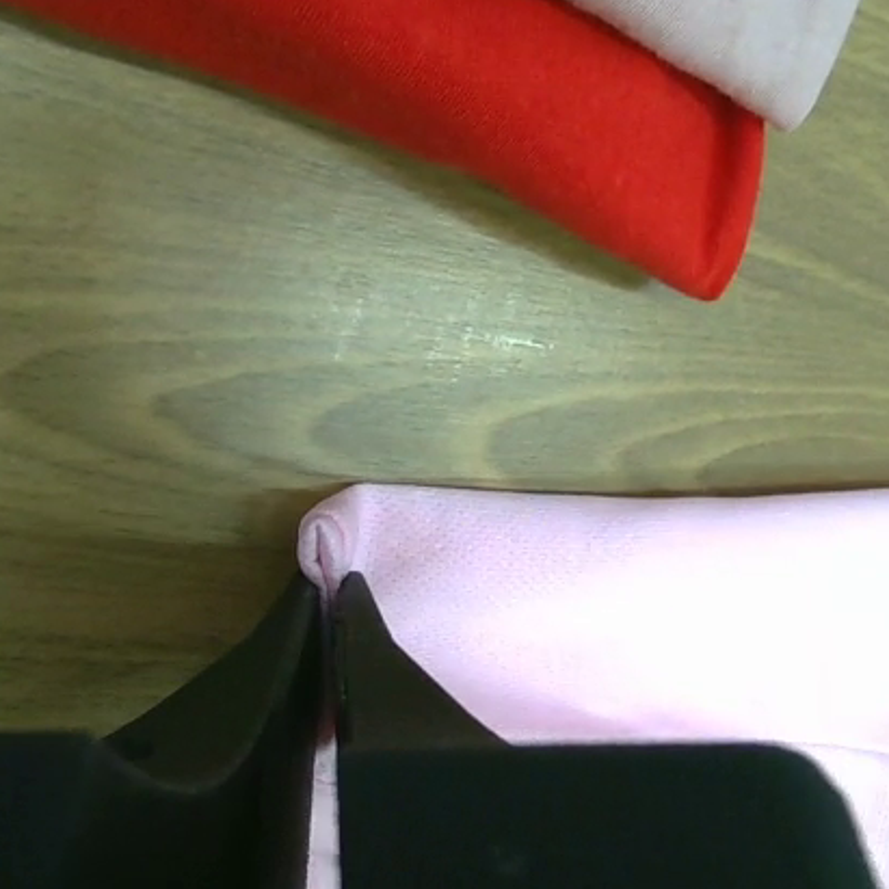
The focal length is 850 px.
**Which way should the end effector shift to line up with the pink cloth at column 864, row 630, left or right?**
right

